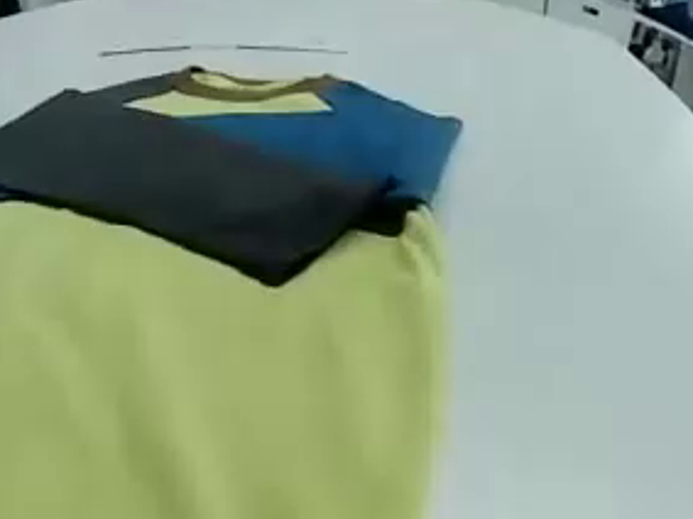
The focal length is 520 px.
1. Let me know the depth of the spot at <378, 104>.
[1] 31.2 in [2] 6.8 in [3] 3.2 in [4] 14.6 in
[4] 14.6 in
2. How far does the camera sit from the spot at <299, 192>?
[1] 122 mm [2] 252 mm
[2] 252 mm
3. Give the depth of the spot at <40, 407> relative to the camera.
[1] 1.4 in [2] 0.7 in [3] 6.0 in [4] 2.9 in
[3] 6.0 in
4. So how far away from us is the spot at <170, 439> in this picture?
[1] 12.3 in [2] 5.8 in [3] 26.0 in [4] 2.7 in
[2] 5.8 in
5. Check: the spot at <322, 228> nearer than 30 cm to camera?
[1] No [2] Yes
[2] Yes
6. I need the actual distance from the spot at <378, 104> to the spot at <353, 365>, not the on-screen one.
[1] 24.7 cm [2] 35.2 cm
[1] 24.7 cm
